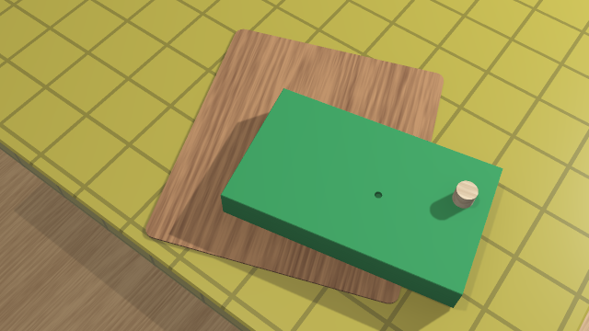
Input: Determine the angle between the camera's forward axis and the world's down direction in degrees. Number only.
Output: 32
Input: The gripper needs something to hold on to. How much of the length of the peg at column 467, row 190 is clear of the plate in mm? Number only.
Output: 15
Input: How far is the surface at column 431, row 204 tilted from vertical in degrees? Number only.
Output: 90
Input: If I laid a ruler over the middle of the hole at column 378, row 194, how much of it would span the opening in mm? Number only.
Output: 6
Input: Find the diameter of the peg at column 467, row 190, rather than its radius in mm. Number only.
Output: 18
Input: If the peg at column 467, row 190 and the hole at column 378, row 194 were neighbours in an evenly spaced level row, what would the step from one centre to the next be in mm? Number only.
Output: 71
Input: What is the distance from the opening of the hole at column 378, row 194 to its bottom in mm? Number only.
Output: 4
